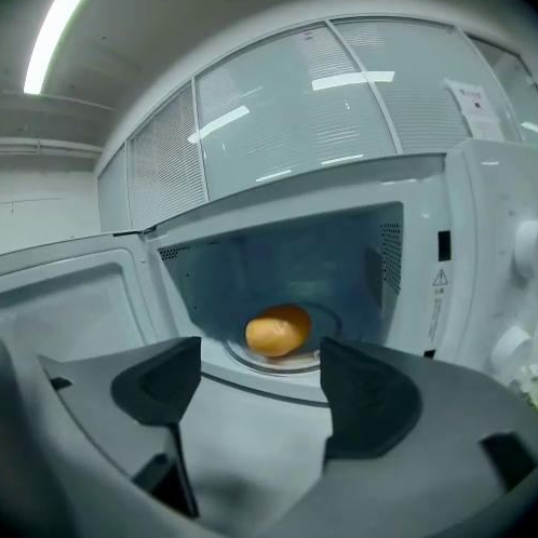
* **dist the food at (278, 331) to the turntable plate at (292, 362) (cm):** 5.0
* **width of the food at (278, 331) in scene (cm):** 8.6
